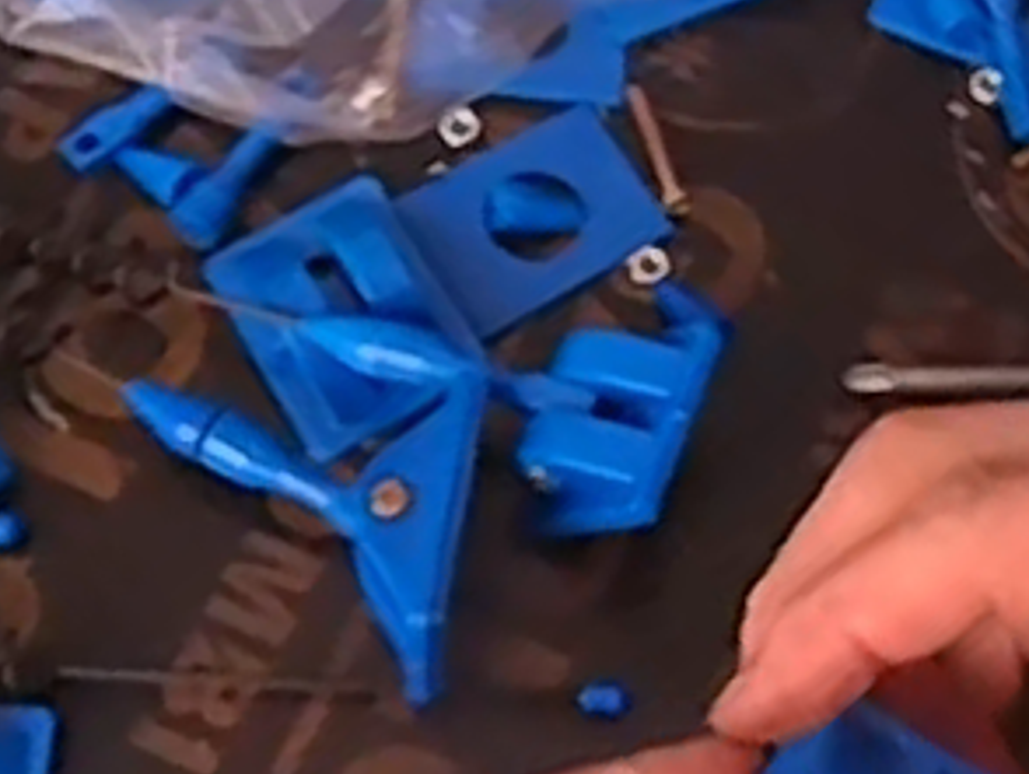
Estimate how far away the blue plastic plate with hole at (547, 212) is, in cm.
36.9
